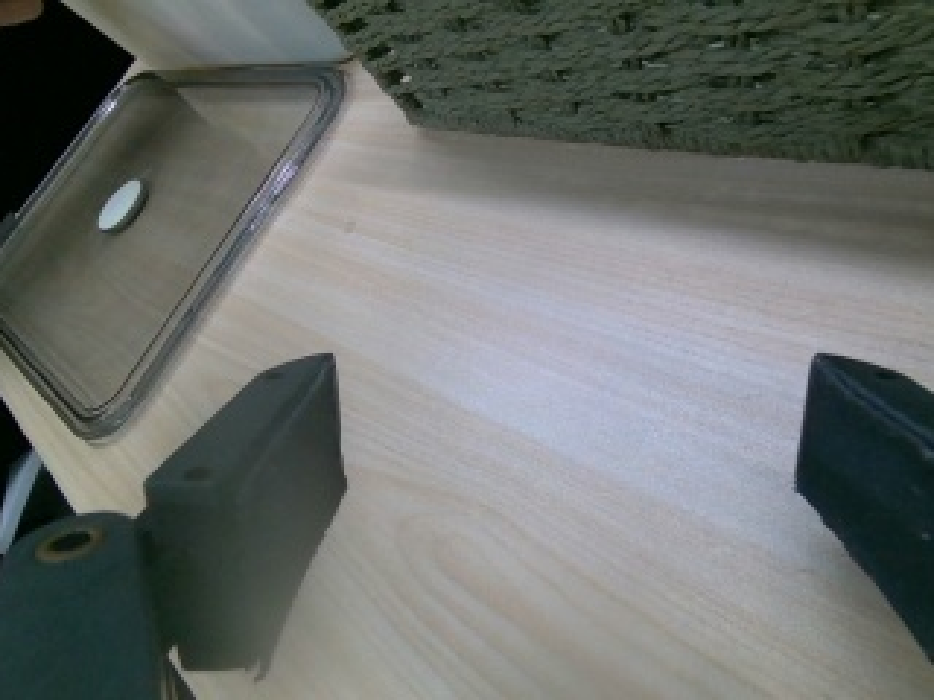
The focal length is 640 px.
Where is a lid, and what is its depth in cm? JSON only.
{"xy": [141, 217], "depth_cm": 35.5}
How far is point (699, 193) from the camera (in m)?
0.168
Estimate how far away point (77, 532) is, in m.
0.063
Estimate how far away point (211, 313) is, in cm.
27.0
